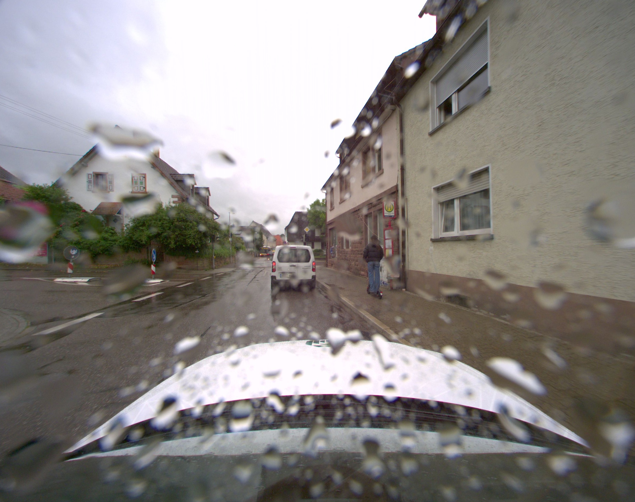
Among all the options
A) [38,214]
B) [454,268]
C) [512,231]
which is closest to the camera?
[512,231]

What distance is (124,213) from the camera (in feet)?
64.9

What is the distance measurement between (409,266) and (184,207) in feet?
58.2

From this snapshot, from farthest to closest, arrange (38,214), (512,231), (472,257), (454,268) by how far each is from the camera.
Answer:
1. (38,214)
2. (454,268)
3. (472,257)
4. (512,231)

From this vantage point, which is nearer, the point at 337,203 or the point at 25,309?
the point at 25,309

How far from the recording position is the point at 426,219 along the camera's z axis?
6.77 metres

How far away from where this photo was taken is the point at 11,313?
19.9ft

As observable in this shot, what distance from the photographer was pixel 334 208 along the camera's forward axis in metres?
17.4

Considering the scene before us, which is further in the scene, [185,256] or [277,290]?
[185,256]

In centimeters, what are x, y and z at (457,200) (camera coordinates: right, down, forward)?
(336, -118, 586)

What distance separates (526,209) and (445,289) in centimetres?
261

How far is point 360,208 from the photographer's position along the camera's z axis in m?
12.1

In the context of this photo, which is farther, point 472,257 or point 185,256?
point 185,256

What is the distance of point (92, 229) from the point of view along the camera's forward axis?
59.4ft

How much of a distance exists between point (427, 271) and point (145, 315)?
1293 centimetres

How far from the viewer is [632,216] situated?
2.86 m

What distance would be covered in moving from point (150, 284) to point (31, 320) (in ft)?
21.1

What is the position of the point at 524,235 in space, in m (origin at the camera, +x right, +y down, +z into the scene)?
(3.51, -0.24, 4.12)

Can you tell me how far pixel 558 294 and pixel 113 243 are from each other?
23873mm

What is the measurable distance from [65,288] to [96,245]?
25.3ft

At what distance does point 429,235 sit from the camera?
22.0ft

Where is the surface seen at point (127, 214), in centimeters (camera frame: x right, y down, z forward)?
(-1616, -285, 1974)

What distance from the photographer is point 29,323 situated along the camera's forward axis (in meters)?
5.47
